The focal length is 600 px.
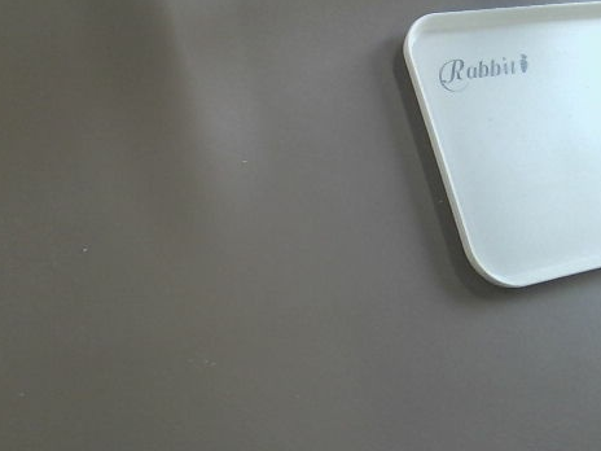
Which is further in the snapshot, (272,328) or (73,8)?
(73,8)

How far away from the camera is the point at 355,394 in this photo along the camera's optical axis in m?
0.386

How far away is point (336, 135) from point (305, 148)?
0.027 meters

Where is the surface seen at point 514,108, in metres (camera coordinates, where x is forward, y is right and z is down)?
(0.493, 0.169, -0.092)

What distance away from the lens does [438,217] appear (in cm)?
44.5

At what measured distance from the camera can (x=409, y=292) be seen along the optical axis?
41.9 cm

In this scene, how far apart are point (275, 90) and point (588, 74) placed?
0.276 m

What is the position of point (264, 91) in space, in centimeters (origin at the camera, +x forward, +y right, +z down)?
(43.4, -2.6, -9.6)

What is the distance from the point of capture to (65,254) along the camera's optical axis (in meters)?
0.359

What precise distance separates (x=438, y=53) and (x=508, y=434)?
288 mm

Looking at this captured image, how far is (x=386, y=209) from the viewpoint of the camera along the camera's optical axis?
1.424ft

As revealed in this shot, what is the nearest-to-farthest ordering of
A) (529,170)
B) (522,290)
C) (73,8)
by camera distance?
(73,8)
(522,290)
(529,170)

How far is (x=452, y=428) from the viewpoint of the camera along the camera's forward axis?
1.307 ft

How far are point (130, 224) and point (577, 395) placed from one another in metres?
0.330

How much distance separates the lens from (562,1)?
54.5cm

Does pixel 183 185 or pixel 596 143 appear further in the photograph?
pixel 596 143

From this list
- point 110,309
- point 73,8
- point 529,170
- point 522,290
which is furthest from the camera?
point 529,170

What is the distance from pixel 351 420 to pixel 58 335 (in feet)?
0.615

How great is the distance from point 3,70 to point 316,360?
277mm

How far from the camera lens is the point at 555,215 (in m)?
0.473

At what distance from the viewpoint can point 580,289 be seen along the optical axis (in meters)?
0.462

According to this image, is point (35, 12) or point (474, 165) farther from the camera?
point (474, 165)

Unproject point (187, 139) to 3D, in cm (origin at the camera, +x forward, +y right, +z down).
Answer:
(40.6, -7.7, -5.8)
